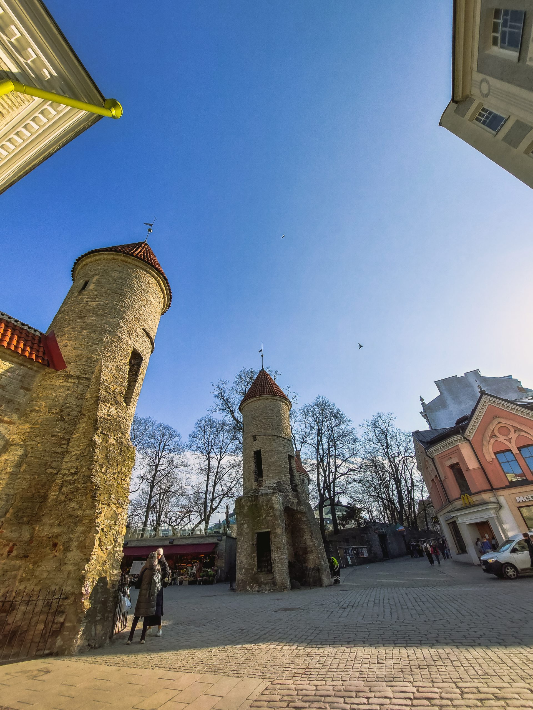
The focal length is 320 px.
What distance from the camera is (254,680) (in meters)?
4.00

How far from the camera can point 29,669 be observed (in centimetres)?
496

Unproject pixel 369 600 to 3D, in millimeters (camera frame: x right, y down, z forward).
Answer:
(3168, 7540, 9656)

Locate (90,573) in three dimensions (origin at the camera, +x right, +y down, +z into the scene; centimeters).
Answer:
(-353, 438, 632)

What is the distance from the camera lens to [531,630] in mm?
5230

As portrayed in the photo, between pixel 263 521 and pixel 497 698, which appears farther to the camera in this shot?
pixel 263 521

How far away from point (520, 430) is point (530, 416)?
985 mm

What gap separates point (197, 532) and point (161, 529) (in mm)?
2996

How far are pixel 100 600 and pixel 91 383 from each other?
5000mm

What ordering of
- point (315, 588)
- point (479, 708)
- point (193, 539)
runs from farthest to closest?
point (193, 539) → point (315, 588) → point (479, 708)

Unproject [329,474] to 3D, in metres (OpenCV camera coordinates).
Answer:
(5.78, 11.06, 29.09)

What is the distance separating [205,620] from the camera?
329 inches

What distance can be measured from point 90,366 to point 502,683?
9888 millimetres

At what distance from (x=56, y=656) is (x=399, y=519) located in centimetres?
3910

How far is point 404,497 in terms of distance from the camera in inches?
1591

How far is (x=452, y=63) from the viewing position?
1061 centimetres

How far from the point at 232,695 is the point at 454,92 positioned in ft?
54.5

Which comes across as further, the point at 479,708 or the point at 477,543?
the point at 477,543

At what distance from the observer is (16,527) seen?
21.6ft

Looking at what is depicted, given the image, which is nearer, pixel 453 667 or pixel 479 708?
pixel 479 708

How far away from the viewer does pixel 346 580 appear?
17.5 metres

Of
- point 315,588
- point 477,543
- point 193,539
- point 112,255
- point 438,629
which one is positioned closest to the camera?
point 438,629

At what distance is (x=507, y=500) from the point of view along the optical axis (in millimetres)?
18016
